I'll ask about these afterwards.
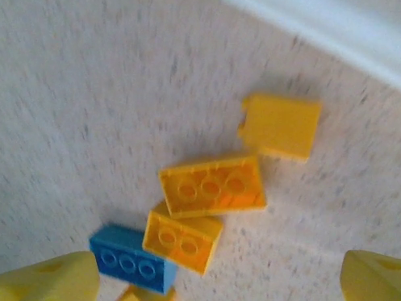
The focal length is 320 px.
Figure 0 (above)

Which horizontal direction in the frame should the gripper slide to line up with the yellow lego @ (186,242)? left
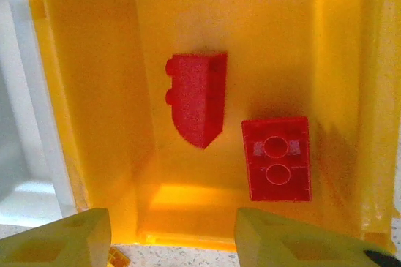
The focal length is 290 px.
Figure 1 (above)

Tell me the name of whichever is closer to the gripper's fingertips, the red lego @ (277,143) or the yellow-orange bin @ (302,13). red lego
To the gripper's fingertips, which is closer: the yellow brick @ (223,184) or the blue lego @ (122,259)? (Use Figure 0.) yellow brick
